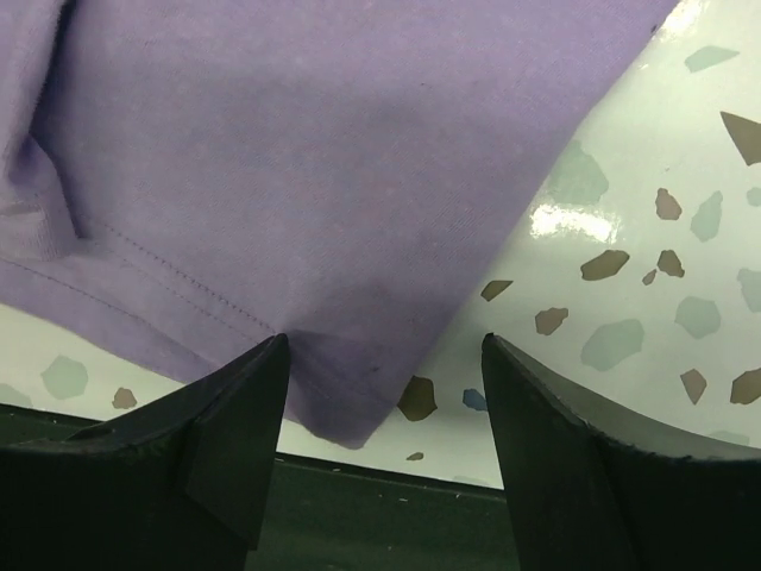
### If we cropped this photo down to only its left half, would the part of the lavender cloth located at (233, 171) still be in it?
yes

### Hit the lavender cloth located at (233, 171) sideways toward the nearest side edge of the frame. Which way is that, left or right?
left

### Should the camera swing right or left to carry the sleeve located at (36, 220) away from the centre of the view?
right

